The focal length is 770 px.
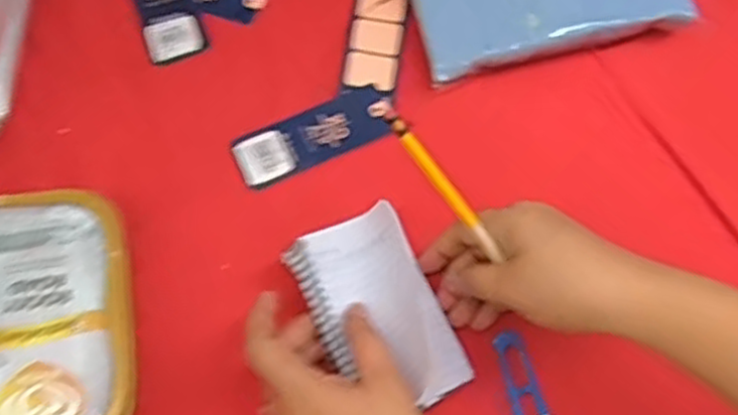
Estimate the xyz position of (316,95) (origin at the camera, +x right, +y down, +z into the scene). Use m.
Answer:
(-0.041, -0.087, 0.589)

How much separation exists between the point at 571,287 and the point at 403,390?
0.12m

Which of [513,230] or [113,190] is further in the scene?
[113,190]

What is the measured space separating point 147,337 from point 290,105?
0.655 feet

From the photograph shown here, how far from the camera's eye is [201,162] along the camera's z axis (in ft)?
1.86

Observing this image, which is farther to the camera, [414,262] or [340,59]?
[340,59]

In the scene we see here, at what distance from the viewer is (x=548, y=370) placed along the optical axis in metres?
0.52

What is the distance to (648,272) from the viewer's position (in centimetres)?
42.3

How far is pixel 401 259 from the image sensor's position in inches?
20.54

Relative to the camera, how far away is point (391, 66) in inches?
23.44

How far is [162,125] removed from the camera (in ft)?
1.89

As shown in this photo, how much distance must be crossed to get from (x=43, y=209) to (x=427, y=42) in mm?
298

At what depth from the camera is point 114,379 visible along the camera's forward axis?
0.45 metres

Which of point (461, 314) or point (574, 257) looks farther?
point (461, 314)

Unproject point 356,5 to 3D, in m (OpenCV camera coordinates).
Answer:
(-0.010, -0.165, 0.618)

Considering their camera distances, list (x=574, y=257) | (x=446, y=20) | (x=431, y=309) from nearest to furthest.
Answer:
(x=574, y=257) < (x=431, y=309) < (x=446, y=20)

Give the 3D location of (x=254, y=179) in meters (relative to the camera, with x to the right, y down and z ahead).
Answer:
(-0.085, -0.021, 0.568)

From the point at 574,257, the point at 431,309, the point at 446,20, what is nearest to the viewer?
the point at 574,257

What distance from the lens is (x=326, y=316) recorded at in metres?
0.51

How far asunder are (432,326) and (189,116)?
24.0cm

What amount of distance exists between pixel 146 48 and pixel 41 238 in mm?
189

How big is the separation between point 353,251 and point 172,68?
21.2cm

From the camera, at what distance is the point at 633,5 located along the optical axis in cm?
57.5
